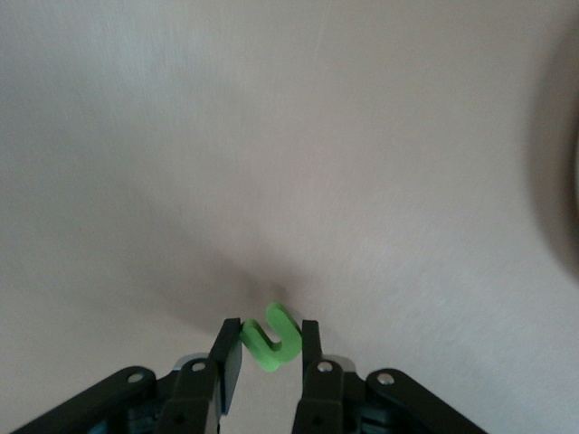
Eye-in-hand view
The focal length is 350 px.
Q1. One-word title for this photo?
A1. Grasp

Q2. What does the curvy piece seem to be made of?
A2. Plastic or foam

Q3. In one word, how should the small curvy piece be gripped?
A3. Gently

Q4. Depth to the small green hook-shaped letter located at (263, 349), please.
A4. 150 millimetres.

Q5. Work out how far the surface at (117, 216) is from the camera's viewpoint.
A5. 165 millimetres.

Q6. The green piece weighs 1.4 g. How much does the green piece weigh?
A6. The green piece weighs 1.4 g.

